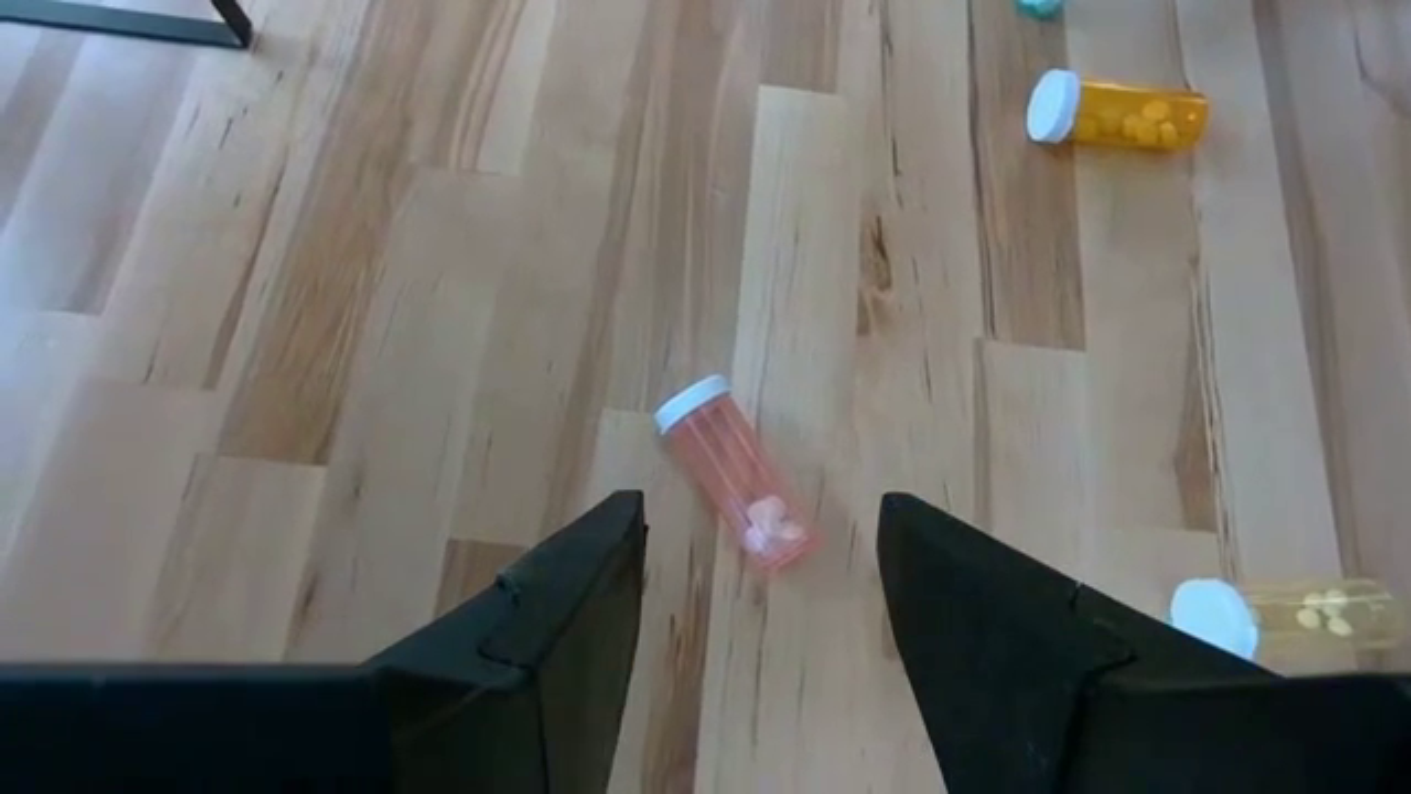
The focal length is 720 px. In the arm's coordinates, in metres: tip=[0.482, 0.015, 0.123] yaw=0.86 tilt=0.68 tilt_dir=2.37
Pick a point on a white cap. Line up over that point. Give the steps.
White cap: at (1213, 614)
Spot straight below the gripper: (725, 591)
Error right in the image ≈ 0.157 m
Error up in the image ≈ -0.009 m
Image right, in the arm's axes = (cos(yaw), sin(yaw)) = (cos(0.86), sin(0.86)) = (0.652, 0.758)
Image up, in the arm's axes = (-sin(yaw), cos(yaw)) = (-0.758, 0.652)
Move = error right × image right + error up × image up = 0.157 × (0.652, 0.758) + (-0.009) × (-0.758, 0.652) = (0.109, 0.113) m
Target = tip + move = (0.482, 0.015) + (0.109, 0.113) = (0.591, 0.128) m
Length of the move = √(0.109² + 0.113²) = 0.157 m
Lined up to begin with (within 0.02 m)? 0.157 ≥ 0.02, so no
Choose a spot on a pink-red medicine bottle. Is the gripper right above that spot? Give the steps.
Pink-red medicine bottle: at (713, 440)
Spot straight below the gripper: (725, 591)
Error right in the image ≈ -0.003 m
Error up in the image ≈ 0.050 m
Image right, in the arm's axes = (cos(yaw), sin(yaw)) = (cos(0.86), sin(0.86)) = (0.652, 0.758)
Image up, in the arm's axes = (-sin(yaw), cos(yaw)) = (-0.758, 0.652)
Move = error right × image right + error up × image up = -0.003 × (0.652, 0.758) + 0.050 × (-0.758, 0.652) = (-0.040, 0.030) m
Target = tip + move = (0.482, 0.015) + (-0.040, 0.030) = (0.442, 0.045) m
Length of the move = √((-0.040)² + 0.030²) = 0.050 m
Lined up (within 0.02 m)? 0.050 ≥ 0.02, so no
